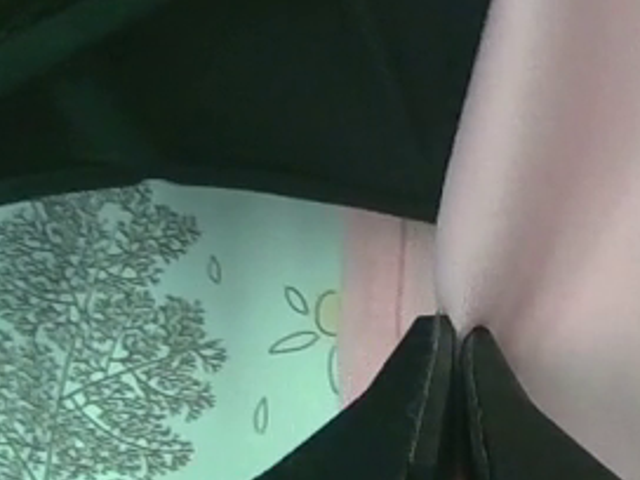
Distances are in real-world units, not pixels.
Euclidean pixel (55, 222)–pixel (151, 260): 2.5 cm.
pixel (55, 222) distance from viewpoint: 21.6 cm.
camera depth of pixel (380, 438): 9.5 cm.
camera range to pixel (516, 27): 14.7 cm.
